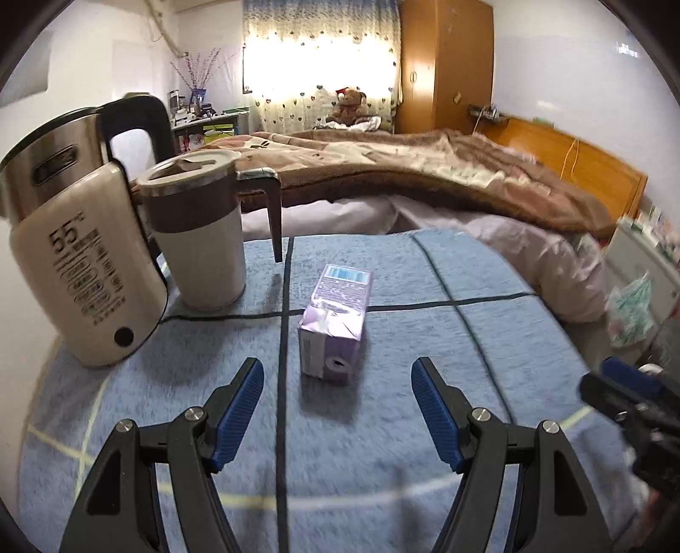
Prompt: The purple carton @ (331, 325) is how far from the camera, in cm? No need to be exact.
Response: roughly 15 centimetres

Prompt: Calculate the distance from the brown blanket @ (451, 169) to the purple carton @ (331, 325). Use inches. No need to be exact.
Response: roughly 41 inches

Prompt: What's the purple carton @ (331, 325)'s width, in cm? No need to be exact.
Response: roughly 4 centimetres

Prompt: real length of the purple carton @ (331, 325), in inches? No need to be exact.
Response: roughly 3 inches

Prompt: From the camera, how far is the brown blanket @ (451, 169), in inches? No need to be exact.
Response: roughly 36 inches

